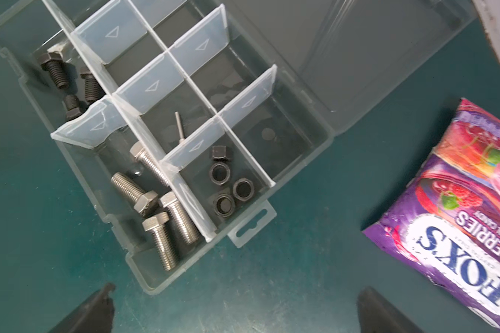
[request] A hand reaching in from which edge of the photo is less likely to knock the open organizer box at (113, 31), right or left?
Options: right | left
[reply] right
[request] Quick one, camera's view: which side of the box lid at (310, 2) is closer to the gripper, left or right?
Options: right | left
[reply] left
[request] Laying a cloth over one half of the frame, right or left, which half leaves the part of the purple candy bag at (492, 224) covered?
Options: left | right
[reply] right
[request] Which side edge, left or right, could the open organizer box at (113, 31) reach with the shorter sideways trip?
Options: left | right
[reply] left
